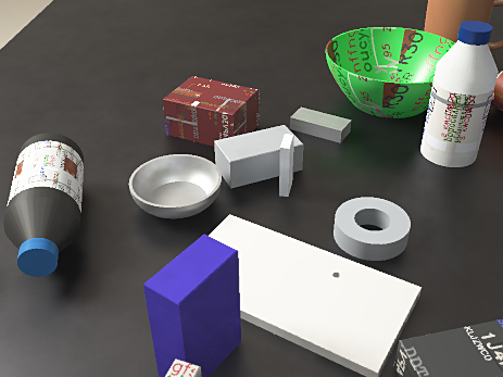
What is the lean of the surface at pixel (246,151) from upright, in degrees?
89

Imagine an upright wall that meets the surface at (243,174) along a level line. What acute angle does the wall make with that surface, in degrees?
0

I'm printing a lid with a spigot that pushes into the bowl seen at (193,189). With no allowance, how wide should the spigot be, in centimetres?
8

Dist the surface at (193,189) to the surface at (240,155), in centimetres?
6

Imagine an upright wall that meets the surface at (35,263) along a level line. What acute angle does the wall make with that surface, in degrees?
0

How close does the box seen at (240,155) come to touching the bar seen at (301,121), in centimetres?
4

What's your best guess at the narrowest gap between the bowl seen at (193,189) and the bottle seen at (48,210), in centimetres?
4

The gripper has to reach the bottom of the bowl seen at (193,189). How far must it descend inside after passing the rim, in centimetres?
2

